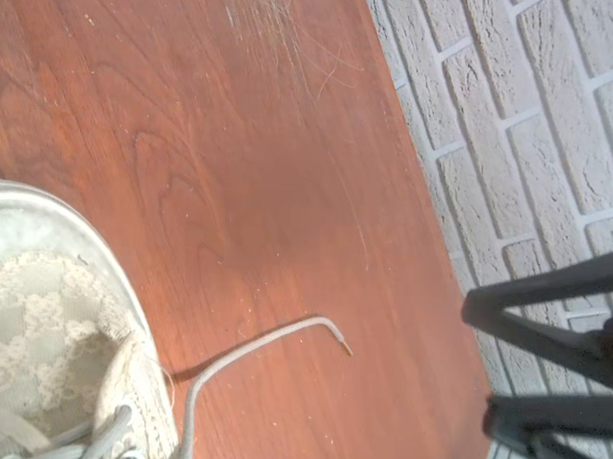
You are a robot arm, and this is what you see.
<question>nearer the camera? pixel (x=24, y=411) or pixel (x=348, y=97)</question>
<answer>Pixel (x=24, y=411)</answer>
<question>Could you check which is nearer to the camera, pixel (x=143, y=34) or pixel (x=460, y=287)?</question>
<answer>Pixel (x=143, y=34)</answer>
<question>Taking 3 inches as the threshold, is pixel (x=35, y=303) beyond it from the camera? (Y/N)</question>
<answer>Y</answer>
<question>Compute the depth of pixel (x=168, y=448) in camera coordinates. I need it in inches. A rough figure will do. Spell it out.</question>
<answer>Five inches</answer>
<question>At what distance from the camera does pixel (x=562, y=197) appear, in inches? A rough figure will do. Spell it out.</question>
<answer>Twenty-three inches</answer>
